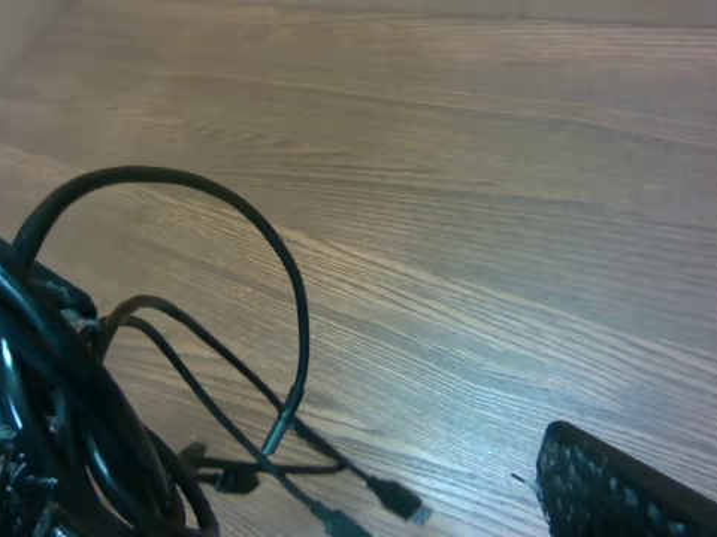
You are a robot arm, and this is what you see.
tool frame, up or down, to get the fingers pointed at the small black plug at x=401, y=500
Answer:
down
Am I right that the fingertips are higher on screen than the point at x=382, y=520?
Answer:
yes
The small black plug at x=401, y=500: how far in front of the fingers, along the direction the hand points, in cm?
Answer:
21.2
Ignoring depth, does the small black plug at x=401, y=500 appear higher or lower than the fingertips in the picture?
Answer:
lower
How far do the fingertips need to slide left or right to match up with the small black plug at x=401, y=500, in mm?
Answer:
right: 78
